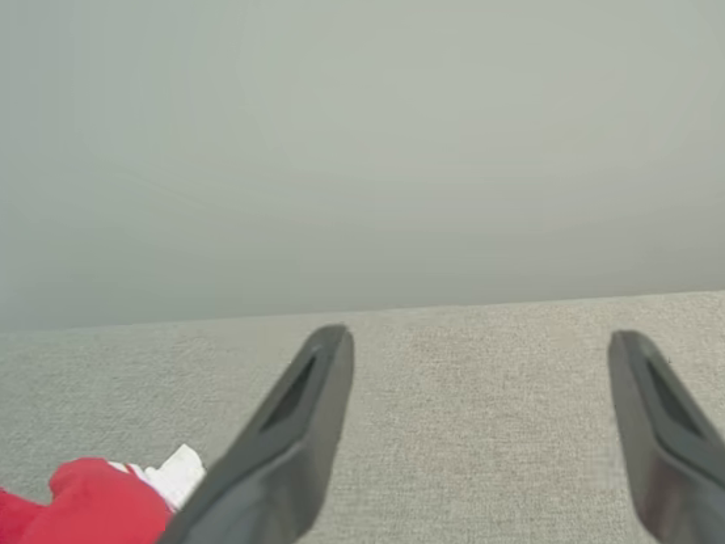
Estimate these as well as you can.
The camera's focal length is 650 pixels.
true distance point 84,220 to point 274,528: 76.7 centimetres
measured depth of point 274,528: 7.9 centimetres
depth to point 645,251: 61.6 centimetres
